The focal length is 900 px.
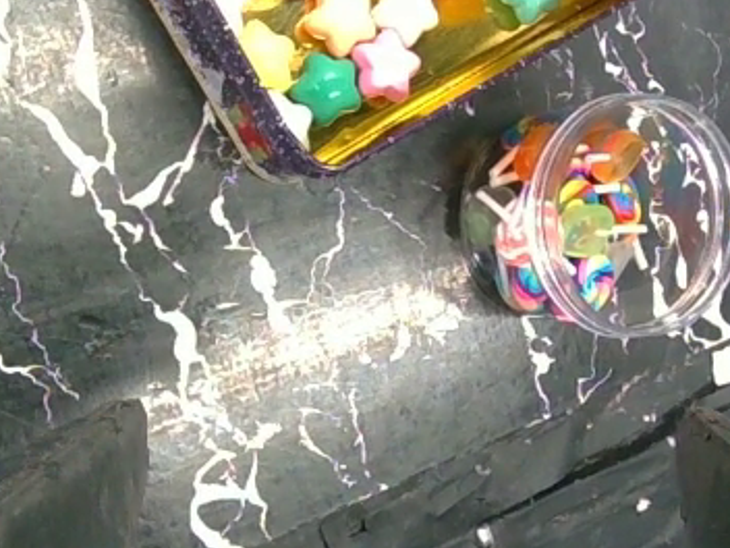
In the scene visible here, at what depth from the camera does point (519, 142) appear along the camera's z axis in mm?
329

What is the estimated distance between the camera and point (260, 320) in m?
0.315

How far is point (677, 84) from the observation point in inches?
14.68

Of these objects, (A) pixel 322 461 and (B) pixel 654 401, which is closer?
(A) pixel 322 461

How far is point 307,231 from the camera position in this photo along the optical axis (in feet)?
1.049

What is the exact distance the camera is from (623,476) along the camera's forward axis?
1.236 feet

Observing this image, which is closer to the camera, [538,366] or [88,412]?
[88,412]

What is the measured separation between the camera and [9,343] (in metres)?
0.287

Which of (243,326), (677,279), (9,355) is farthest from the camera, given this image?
(677,279)

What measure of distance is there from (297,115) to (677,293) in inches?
7.24

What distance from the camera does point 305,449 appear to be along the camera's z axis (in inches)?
12.70

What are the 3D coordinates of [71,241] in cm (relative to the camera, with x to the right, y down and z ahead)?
(-9.3, -1.0, 29.2)

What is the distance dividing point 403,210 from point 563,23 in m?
0.096

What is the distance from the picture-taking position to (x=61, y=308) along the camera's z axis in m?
0.292

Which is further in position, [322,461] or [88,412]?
[322,461]

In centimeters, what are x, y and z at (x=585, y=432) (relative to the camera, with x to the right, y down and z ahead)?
(9.4, 6.7, 37.1)

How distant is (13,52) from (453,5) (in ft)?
0.489

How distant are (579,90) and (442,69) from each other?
6.5cm

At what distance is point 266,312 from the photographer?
1.035 ft

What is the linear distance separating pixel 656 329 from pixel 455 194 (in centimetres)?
8.9

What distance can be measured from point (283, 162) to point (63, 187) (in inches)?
2.86

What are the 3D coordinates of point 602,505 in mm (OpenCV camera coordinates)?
(102, 99, 373)

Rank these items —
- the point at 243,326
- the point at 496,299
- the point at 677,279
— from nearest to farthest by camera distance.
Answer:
the point at 243,326 → the point at 496,299 → the point at 677,279
